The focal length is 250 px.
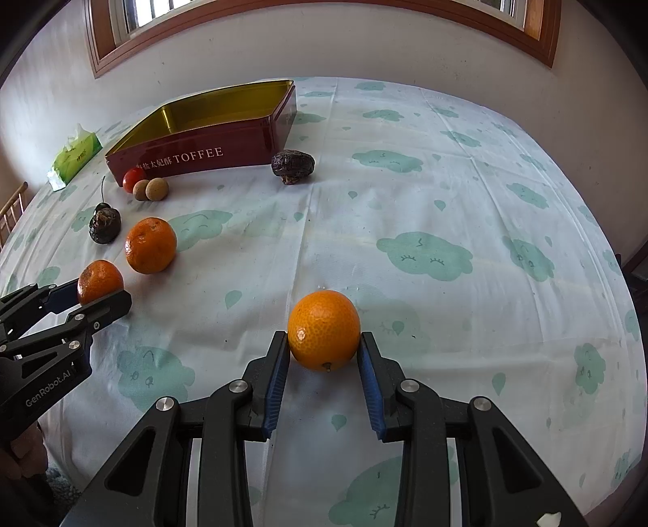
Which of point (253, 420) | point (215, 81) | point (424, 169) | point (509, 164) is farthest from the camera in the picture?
point (215, 81)

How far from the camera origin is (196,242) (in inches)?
6.84

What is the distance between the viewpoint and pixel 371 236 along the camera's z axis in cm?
17.4

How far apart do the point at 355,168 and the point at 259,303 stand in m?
0.156

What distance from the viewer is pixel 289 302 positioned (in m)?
0.146

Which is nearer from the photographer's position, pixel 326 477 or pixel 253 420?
pixel 253 420

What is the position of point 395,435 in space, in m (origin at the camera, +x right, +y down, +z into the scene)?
(0.023, 0.049, 0.063)

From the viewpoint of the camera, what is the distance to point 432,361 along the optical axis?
0.409 ft

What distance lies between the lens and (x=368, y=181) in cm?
21.0

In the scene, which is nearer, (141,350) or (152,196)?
(141,350)

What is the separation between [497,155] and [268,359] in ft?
1.260

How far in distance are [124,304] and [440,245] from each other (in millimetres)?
231

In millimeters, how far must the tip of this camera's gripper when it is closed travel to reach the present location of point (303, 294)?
34

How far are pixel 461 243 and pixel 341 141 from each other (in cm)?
17.4

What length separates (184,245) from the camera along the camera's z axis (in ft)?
0.566

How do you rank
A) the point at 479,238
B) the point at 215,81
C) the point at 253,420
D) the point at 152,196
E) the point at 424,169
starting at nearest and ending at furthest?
the point at 253,420 < the point at 479,238 < the point at 152,196 < the point at 424,169 < the point at 215,81

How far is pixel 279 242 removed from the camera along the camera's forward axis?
17.2 cm

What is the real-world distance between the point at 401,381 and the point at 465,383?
6.9 cm

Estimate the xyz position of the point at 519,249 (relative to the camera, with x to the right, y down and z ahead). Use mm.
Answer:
(173, -23, 169)

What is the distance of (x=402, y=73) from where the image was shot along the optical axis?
0.476 meters

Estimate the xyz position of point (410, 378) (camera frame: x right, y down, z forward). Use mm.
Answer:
(47, 55, 121)

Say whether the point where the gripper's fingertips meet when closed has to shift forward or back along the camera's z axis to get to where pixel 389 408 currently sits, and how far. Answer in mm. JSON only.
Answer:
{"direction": "back", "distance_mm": 60}

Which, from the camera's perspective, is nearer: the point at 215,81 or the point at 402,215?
the point at 402,215

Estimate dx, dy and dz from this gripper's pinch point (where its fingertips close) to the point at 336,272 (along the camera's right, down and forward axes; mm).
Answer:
(8, -38, 28)

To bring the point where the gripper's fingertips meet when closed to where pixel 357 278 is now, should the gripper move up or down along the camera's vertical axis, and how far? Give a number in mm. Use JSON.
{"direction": "up", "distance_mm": 34}

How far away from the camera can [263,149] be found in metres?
0.218

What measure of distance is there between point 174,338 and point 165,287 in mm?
41
